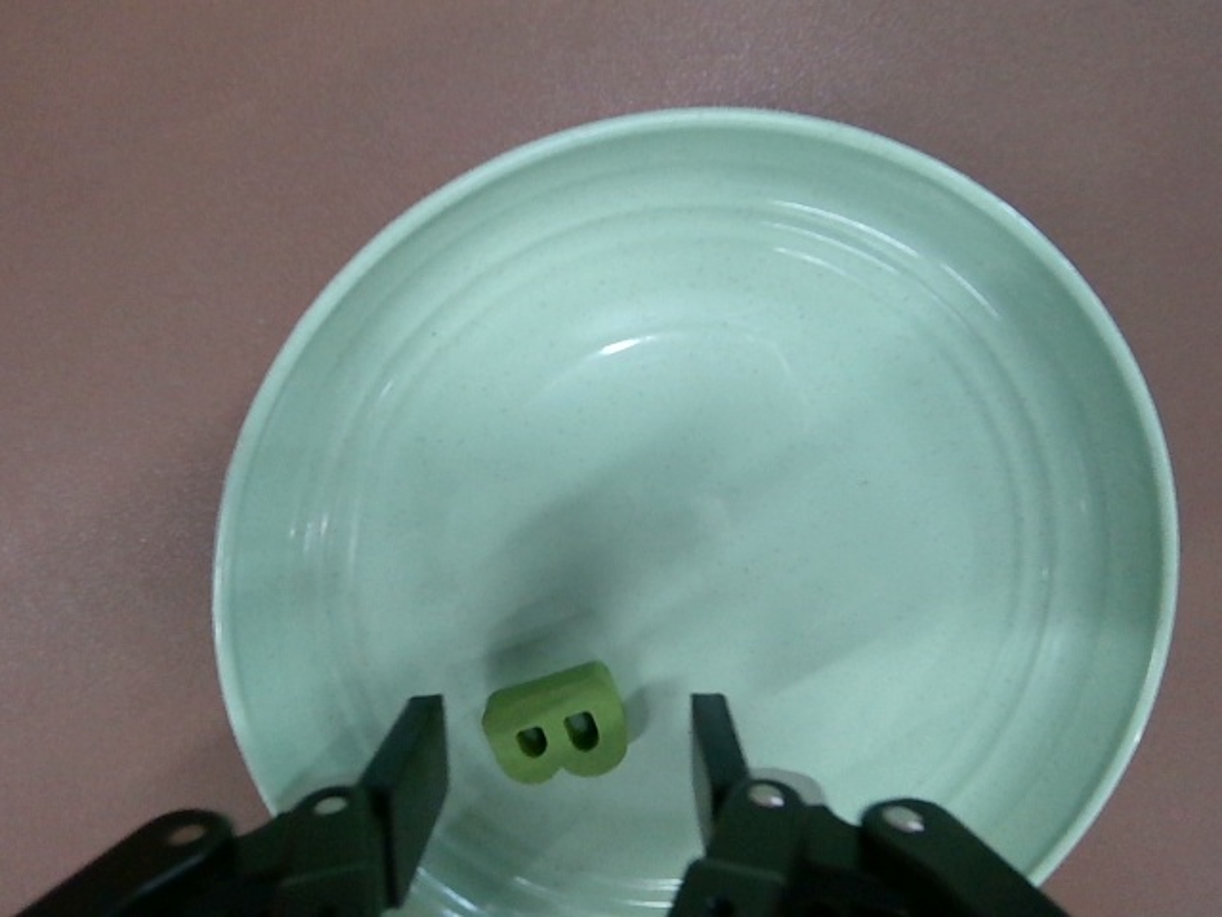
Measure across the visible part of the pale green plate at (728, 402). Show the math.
True size ~ 19.0 cm
Edge pixels: (219, 547), (1166, 469)
Size in pixels = sqrt((1166 - 219)**2 + (547 - 469)**2) = 950 px
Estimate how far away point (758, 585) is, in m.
0.17
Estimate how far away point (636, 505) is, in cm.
17.0
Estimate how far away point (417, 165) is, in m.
0.16
